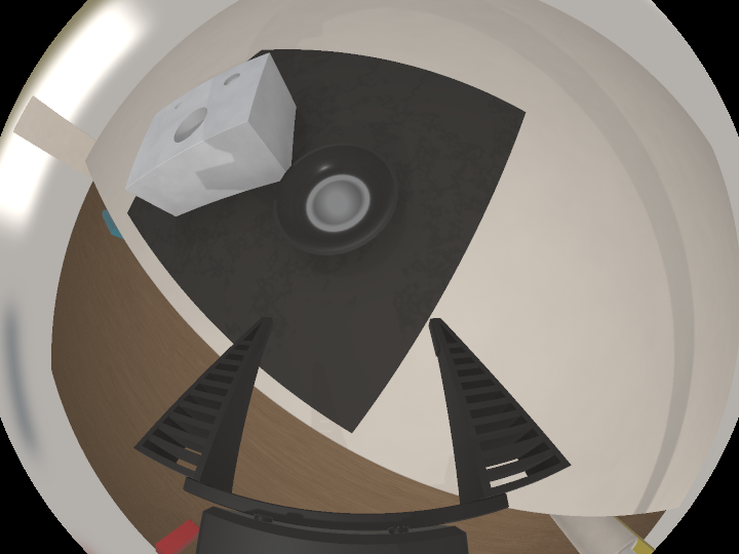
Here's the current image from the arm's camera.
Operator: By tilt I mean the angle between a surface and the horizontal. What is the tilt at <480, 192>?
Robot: Approx. 0 deg
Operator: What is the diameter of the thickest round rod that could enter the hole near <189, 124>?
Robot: Approx. 1.5 inches
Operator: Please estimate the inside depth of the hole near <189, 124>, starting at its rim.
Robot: Approx. 0.5 inches
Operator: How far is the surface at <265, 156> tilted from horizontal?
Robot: Approx. 90 deg
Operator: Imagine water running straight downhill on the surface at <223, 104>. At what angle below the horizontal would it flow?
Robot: Approx. 0 deg
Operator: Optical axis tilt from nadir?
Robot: Approx. 12 deg
